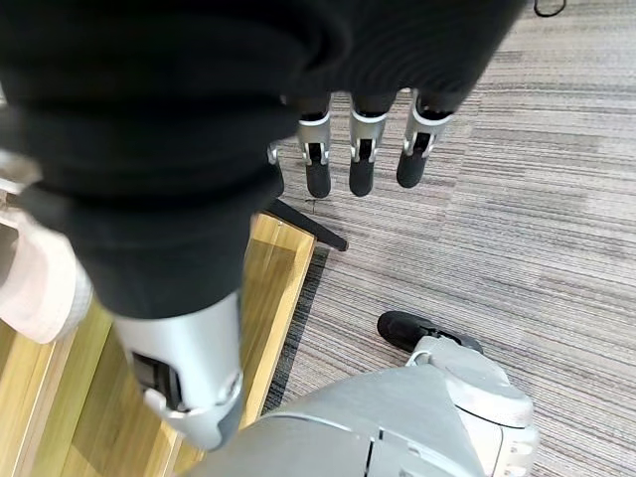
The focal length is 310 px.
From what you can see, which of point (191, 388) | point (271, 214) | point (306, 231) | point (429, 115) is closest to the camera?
point (191, 388)

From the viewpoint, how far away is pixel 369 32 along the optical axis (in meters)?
0.054

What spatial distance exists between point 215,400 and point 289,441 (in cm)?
2.9

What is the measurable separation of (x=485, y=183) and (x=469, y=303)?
0.220 metres

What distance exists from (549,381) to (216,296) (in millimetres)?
601

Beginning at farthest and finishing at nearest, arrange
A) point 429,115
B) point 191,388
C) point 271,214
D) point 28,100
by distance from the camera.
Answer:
point 271,214
point 429,115
point 191,388
point 28,100

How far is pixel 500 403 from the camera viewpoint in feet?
0.730

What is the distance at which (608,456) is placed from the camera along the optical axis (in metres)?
0.431

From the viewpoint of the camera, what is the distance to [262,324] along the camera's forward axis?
598 millimetres

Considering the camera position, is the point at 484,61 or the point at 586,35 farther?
the point at 586,35

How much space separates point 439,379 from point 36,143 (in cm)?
21.9

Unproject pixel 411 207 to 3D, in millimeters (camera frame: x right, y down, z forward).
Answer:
(214, -93, 622)

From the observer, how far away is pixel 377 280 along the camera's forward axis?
0.623 m

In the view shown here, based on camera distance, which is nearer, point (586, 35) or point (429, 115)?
point (429, 115)

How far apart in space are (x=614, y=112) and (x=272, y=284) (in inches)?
25.42

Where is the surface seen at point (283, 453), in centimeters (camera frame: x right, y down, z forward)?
(-0.5, 5.1, 8.1)

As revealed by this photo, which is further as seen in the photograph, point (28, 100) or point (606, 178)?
point (606, 178)

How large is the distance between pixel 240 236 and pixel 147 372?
0.032 m

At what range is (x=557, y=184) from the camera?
0.522 metres

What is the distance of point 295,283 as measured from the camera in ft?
1.943

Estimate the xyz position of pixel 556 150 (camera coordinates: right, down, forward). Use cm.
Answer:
(42.7, -17.6, 53.2)

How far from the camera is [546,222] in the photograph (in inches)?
20.44

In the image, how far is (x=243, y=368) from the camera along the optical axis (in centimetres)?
59.4
